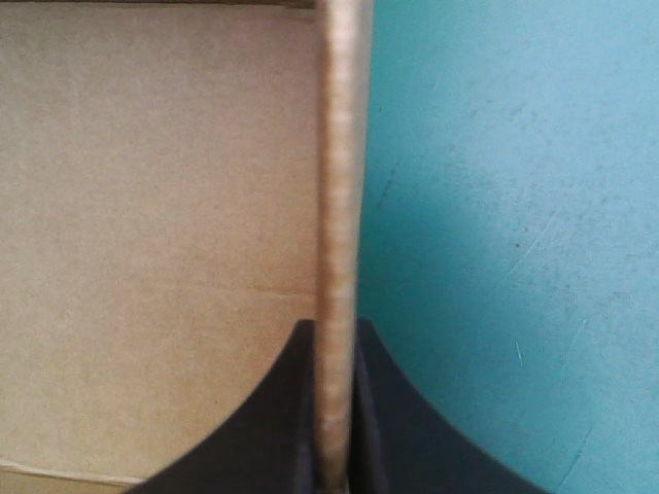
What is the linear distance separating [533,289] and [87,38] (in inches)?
9.12

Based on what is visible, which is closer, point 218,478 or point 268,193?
point 218,478

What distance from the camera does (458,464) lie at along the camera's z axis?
6.6 cm

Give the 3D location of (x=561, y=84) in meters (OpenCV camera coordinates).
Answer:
(0.126, -0.075, 0.277)

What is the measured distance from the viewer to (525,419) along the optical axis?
0.261 metres

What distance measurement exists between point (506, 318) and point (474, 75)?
0.138 meters

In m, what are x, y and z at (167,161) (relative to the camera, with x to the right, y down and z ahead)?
(-0.053, -0.020, 0.169)

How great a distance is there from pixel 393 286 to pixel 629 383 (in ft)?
0.405

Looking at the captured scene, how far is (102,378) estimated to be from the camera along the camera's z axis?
19.0cm

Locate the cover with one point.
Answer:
[339,196]

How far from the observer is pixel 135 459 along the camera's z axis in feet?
0.642

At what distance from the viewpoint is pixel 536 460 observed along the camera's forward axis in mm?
257

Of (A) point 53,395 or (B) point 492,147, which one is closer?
(A) point 53,395

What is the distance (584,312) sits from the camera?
259 millimetres

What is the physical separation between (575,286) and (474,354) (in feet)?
0.204

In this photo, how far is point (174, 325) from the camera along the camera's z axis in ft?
0.597

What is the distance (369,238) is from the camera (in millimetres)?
300

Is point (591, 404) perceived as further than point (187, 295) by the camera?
Yes
